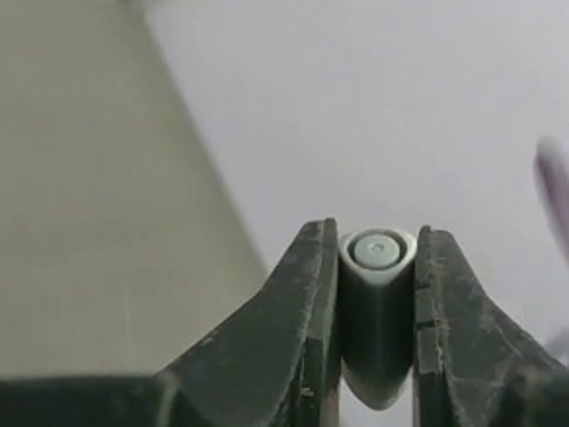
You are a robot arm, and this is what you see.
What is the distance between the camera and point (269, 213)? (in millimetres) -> 850
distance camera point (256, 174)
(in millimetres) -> 855
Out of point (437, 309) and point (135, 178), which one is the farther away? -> point (135, 178)
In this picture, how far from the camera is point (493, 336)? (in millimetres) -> 91
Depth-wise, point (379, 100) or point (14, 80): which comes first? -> point (14, 80)
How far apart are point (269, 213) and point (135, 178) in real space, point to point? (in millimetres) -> 181
